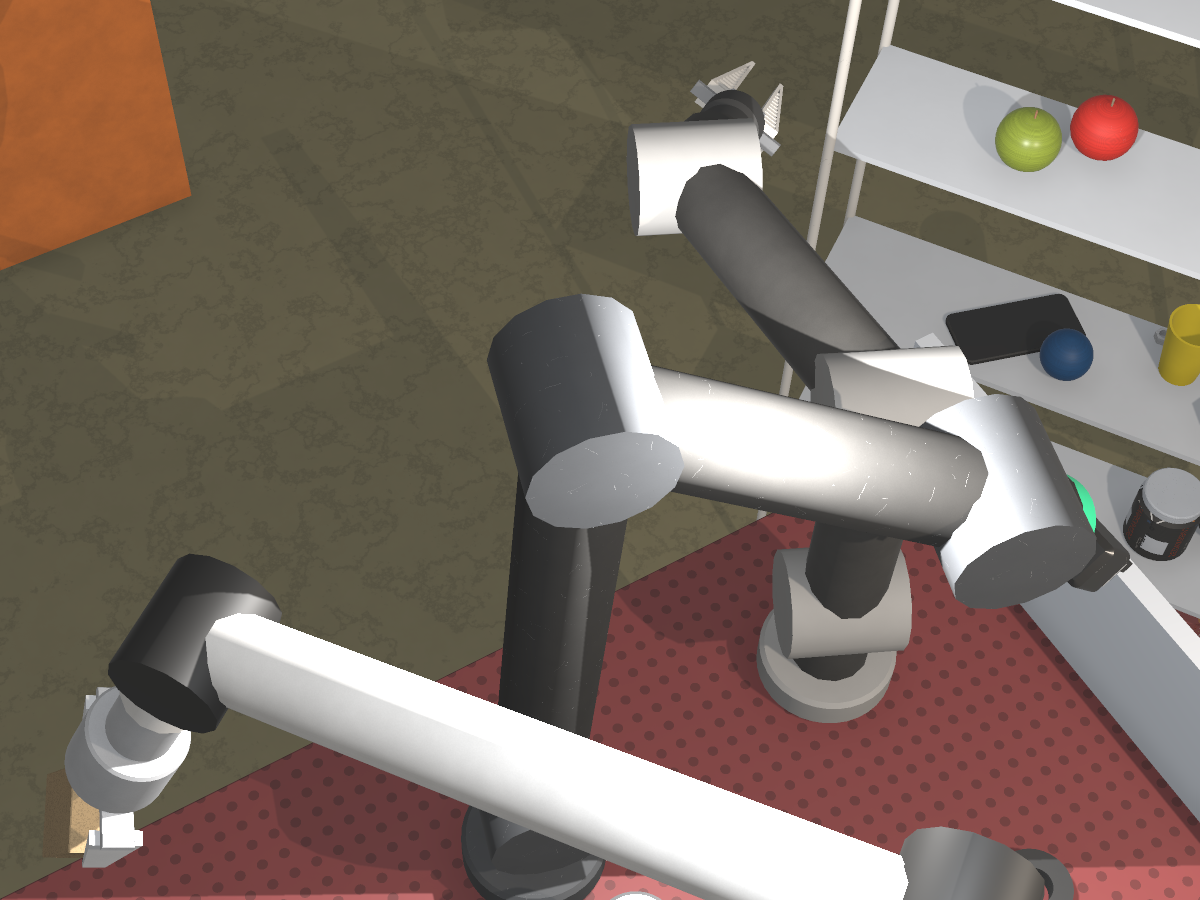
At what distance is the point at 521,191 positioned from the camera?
3252 millimetres

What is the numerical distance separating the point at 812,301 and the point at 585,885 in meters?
0.52

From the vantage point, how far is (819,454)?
1.14 m

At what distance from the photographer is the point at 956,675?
173.8 centimetres

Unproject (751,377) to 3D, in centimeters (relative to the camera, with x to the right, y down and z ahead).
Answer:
(24.1, -11.5, 303.8)

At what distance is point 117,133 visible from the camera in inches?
119.23

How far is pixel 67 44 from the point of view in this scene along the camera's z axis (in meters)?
2.85

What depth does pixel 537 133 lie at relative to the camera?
10.931 ft

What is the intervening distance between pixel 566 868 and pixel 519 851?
0.10m

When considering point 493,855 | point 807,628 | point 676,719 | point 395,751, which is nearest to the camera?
point 395,751

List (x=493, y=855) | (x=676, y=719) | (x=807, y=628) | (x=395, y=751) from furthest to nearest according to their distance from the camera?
(x=676, y=719) → (x=807, y=628) → (x=493, y=855) → (x=395, y=751)

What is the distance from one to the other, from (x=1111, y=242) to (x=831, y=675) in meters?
0.65

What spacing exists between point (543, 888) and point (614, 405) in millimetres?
637

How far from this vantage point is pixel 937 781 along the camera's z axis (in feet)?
5.50

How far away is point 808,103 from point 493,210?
0.61 metres

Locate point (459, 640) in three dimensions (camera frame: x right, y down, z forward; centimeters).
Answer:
(-20.2, 27.5, 274.8)

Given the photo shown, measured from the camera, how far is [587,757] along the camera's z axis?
1.00 metres

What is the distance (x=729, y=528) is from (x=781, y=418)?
1.75 m

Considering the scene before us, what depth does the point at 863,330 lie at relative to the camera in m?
1.43

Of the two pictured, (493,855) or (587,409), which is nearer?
(587,409)

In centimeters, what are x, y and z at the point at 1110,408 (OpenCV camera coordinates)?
(61.0, -5.0, 228.0)

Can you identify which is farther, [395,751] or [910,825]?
[910,825]
